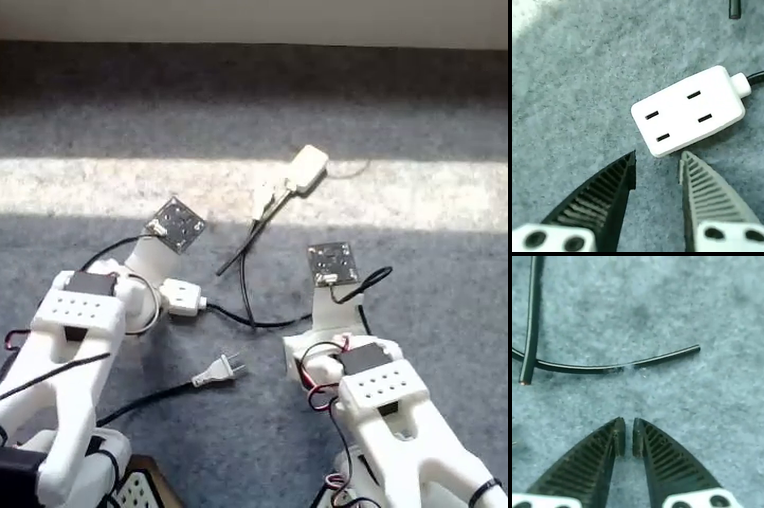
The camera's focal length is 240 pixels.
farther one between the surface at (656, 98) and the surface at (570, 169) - The surface at (570, 169).
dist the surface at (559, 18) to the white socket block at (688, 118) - 0.091 meters.
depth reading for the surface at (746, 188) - 0.126 meters.
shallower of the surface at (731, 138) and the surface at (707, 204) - The surface at (707, 204).
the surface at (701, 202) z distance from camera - 0.090 meters.
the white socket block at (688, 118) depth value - 0.107 meters.
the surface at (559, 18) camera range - 0.135 meters.
